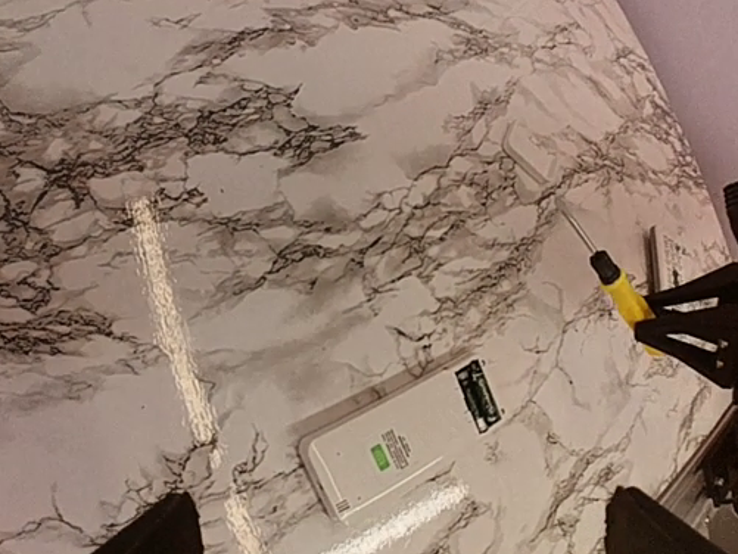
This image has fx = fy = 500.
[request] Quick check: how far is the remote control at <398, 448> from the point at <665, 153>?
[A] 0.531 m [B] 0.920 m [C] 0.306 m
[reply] [A]
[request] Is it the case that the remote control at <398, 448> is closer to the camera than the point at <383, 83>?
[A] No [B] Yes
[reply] [B]
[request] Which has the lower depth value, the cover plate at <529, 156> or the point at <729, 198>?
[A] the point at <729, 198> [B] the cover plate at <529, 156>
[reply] [A]
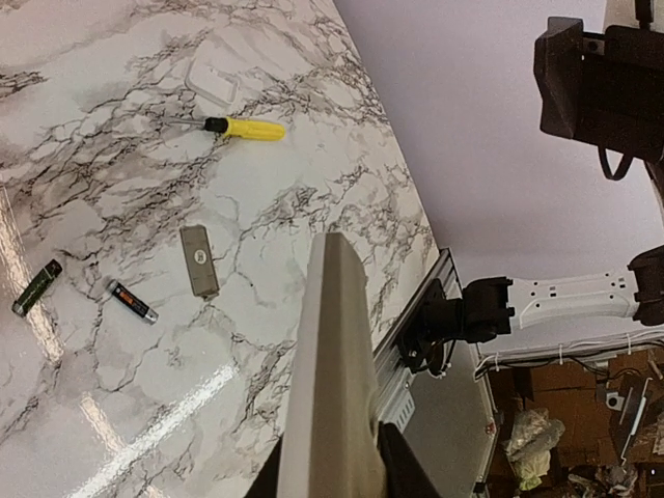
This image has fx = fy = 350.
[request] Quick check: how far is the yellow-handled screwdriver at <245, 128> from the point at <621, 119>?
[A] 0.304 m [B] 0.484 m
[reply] [A]
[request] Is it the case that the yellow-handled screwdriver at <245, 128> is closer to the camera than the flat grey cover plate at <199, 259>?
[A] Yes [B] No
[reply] [B]
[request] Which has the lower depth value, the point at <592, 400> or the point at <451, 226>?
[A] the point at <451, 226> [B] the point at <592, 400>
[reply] [A]
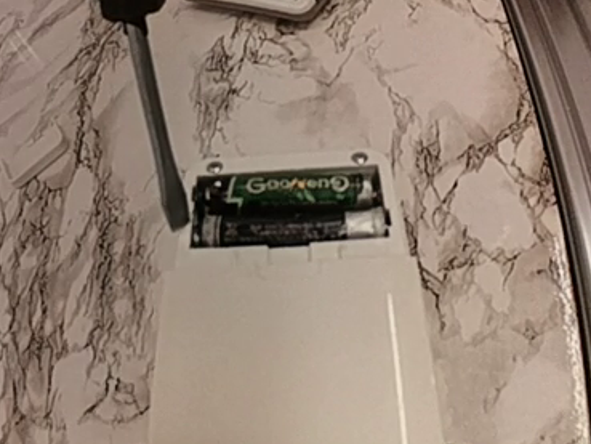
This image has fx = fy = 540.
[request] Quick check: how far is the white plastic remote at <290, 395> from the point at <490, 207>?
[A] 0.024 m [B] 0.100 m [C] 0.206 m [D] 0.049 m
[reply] [C]
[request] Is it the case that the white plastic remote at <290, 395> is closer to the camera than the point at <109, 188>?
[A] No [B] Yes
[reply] [B]
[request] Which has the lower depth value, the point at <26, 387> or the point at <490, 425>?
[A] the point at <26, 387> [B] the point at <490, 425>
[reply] [B]
